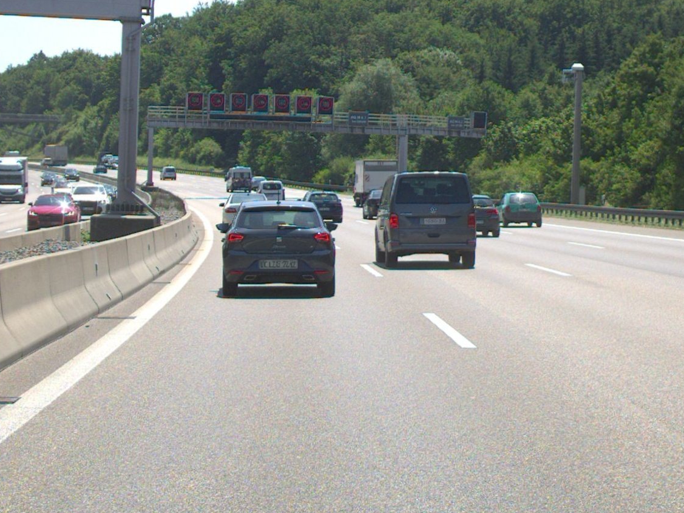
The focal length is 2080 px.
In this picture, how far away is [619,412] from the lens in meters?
14.6

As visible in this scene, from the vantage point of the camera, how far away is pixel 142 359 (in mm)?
18941

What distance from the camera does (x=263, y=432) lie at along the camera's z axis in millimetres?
13541

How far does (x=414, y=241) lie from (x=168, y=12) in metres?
10.6

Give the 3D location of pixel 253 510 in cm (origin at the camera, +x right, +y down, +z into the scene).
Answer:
(-43, 123, 1015)

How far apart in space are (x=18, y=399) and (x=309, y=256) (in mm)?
13976

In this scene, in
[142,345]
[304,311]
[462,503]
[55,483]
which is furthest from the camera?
[304,311]

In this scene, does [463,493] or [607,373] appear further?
[607,373]

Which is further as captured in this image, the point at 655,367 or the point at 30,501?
the point at 655,367

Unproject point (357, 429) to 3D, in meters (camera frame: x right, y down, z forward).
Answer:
(0.10, 1.11, 13.53)

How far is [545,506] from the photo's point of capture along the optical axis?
33.7 feet

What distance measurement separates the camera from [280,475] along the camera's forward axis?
11.3 metres

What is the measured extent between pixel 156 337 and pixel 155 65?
26.3 meters

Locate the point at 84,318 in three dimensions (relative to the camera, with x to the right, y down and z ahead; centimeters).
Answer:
(-282, 67, 2278)

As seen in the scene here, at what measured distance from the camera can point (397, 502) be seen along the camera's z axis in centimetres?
1029

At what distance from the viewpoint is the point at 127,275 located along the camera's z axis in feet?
95.7

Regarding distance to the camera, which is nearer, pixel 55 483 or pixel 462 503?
pixel 462 503

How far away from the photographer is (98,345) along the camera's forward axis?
20643 millimetres

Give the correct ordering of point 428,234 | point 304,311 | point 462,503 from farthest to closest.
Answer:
point 428,234 → point 304,311 → point 462,503

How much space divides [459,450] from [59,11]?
3619 cm

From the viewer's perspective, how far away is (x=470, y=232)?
4111 centimetres

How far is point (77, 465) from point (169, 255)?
26.6 m

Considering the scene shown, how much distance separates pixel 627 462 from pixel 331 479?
72.7 inches
